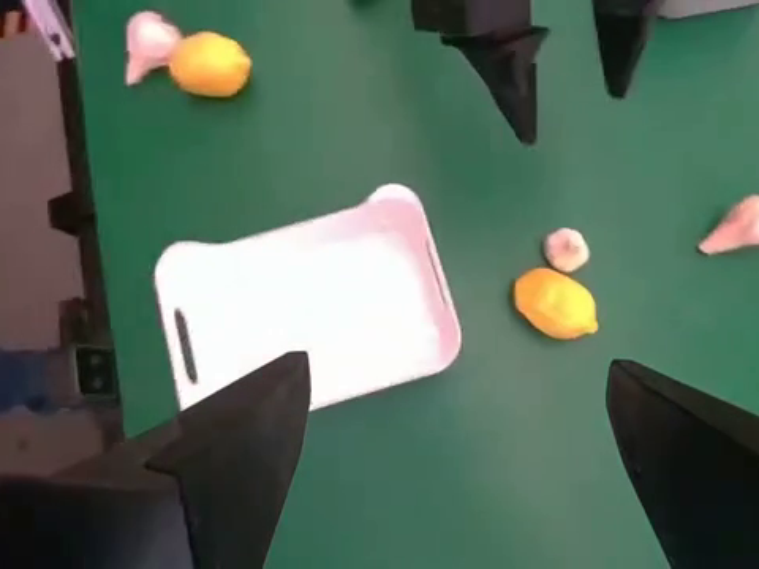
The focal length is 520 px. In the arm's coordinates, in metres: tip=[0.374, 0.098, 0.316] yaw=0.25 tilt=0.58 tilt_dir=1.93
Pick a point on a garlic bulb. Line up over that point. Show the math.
Garlic bulb: pixel (753, 226)
Going straight down, the gripper lands at: (458, 393)
Offset right in the image ≈ 0.240 m
Offset up in the image ≈ 0.131 m
Image right, in the arm's axes = (cos(yaw), sin(yaw)) = (cos(0.25), sin(0.25)) = (0.969, 0.247)
Image up, in the arm's axes = (-sin(yaw), cos(yaw)) = (-0.247, 0.969)
Move = offset right · image right + offset up · image up = 0.240 · (0.969, 0.247) + 0.131 · (-0.247, 0.969) = (0.200, 0.186) m
Target = tip + move = (0.374, 0.098) + (0.200, 0.186) = (0.574, 0.284) m
Length of the move = √(0.200² + 0.186²) = 0.273 m
Lined up before moving (within 0.02 m)? 0.273 ≥ 0.02, so no
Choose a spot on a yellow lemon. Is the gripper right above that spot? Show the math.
Yellow lemon: pixel (552, 299)
Going straight down, the gripper lands at: (458, 393)
Offset right in the image ≈ 0.072 m
Offset up in the image ≈ 0.069 m
Image right, in the arm's axes = (cos(yaw), sin(yaw)) = (cos(0.25), sin(0.25)) = (0.969, 0.247)
Image up, in the arm's axes = (-sin(yaw), cos(yaw)) = (-0.247, 0.969)
Move = offset right · image right + offset up · image up = 0.072 · (0.969, 0.247) + 0.069 · (-0.247, 0.969) = (0.053, 0.085) m
Target = tip + move = (0.374, 0.098) + (0.053, 0.085) = (0.427, 0.183) m
Length of the move = √(0.053² + 0.085²) = 0.100 m
Lined up (within 0.02 m)? 0.100 ≥ 0.02, so no
